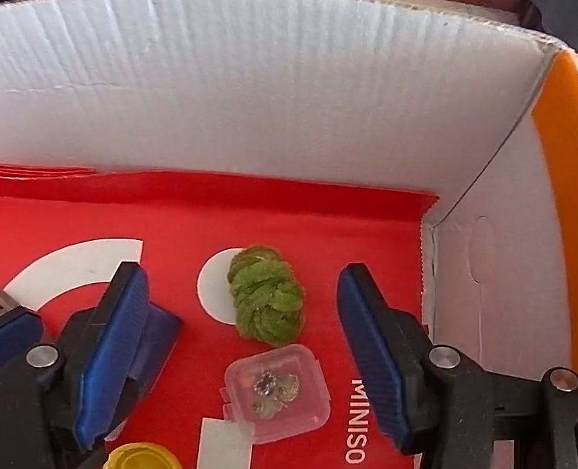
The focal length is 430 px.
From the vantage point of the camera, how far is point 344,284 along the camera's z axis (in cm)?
11.3

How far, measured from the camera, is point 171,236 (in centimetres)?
17.8

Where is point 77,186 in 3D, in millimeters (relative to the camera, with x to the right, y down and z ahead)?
(-89, -18, 166)

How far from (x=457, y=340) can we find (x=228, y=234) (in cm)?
10.1

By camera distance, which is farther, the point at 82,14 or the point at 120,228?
the point at 120,228

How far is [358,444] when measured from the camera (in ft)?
0.50

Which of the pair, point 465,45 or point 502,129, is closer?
point 465,45

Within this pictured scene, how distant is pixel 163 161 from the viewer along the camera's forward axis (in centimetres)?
15.2

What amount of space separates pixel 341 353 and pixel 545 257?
0.09 metres

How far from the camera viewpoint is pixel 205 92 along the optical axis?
0.381 ft

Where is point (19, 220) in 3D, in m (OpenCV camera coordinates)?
(-0.127, -0.002, 0.176)

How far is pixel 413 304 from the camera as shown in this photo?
17.0 centimetres

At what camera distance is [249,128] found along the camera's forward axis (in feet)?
0.43

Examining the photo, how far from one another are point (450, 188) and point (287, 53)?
0.277ft

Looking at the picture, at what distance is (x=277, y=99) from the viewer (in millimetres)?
117

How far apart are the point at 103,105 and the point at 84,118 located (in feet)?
0.04

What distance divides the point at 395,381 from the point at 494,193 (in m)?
0.08

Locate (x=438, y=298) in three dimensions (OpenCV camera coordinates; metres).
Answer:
(0.061, 0.027, 0.166)

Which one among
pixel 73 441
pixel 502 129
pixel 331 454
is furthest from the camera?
pixel 331 454

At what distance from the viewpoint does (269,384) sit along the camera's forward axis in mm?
150

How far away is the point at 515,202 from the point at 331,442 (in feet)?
0.35

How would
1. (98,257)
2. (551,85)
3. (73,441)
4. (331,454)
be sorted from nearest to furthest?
(73,441)
(551,85)
(331,454)
(98,257)

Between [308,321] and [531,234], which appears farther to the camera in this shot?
[308,321]
